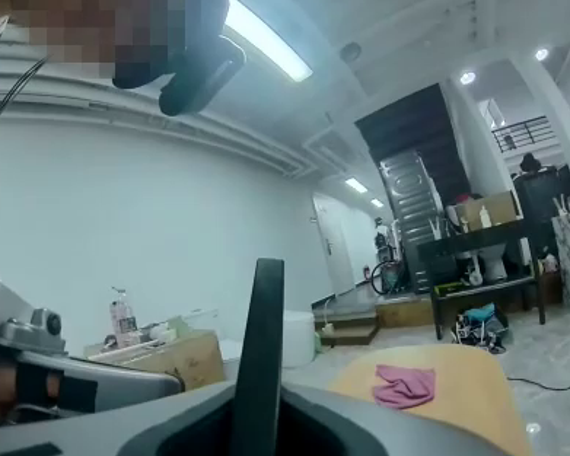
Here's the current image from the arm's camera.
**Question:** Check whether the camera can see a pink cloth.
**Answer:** yes

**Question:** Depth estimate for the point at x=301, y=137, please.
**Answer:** around 11.1 feet

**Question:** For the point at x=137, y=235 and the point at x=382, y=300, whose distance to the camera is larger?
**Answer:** the point at x=382, y=300

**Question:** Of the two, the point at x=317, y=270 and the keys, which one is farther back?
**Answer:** not visible

